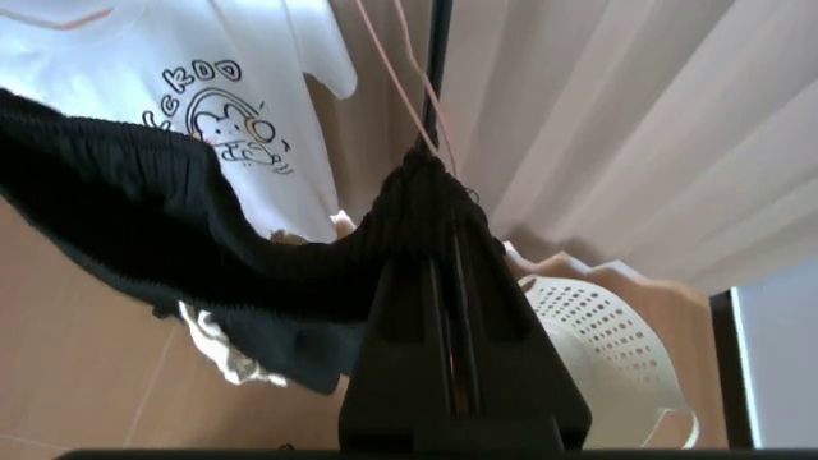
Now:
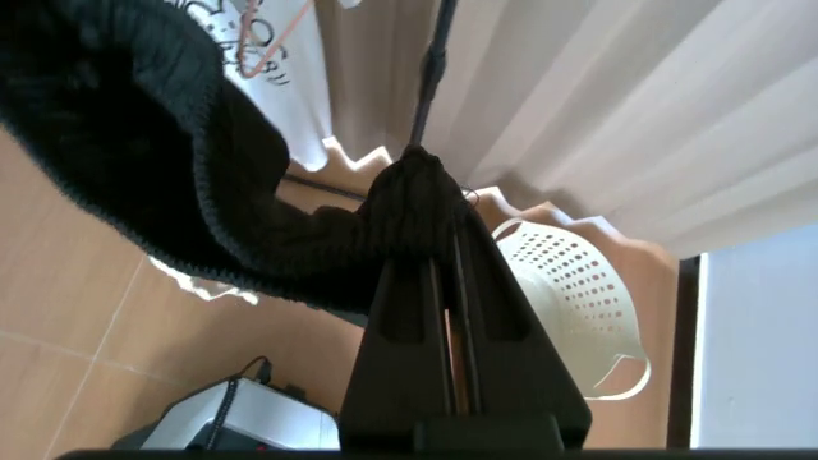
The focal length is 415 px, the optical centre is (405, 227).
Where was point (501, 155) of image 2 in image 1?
[509, 210]
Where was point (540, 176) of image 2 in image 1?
[550, 227]
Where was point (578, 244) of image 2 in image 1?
[598, 294]
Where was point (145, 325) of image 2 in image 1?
[168, 419]
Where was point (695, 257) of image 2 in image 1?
[725, 292]
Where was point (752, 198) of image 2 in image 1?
[770, 228]
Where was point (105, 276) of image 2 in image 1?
[129, 371]
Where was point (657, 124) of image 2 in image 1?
[657, 168]
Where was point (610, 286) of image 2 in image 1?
[639, 334]
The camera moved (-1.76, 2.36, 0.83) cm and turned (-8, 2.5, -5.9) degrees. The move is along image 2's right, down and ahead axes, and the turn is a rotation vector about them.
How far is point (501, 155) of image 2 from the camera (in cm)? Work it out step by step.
Same point in image 1: (509, 210)
Lens distortion: small
With the camera's turn undone = (509, 210) rotated by (8, -2.5, 5.9) degrees = (495, 162)
Shift in y = 162 − 155 = 7 px, too small to triangulate
Depth by eye ≈ 113.0 cm
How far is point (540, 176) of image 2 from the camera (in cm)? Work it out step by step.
Same point in image 1: (550, 227)
Lens distortion: small
With the camera's turn undone = (550, 227) rotated by (8, -2.5, 5.9) degrees = (533, 183)
Shift in x = 533 − 540 = -7 px, too small to triangulate
Depth by eye ≈ 115.4 cm
